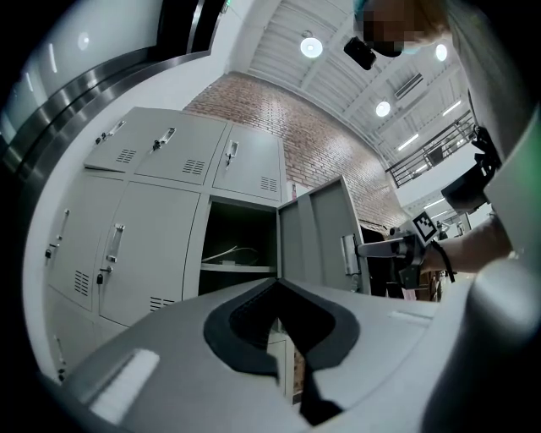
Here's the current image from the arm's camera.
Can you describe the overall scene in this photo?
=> A fisheye view shows a bank of light grey metal lockers, one of which is open with a shelf inside. Dark gripper fingers are at the bottom, and on the right a person's arm reaches in with a gripper-like device near the open door. Behind the lockers are a brick wall and a high white ceiling with lights.
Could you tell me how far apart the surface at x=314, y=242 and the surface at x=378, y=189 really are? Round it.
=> Close to 321 cm.
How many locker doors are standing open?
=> Just one
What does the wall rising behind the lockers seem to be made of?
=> It seems to be made of reddish-brown bricks.
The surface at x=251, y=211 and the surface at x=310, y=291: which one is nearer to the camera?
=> The surface at x=310, y=291.
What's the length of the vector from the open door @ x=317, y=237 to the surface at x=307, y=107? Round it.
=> The distance is about 357 cm.
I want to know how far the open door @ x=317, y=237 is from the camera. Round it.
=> Estimated at 34 cm.
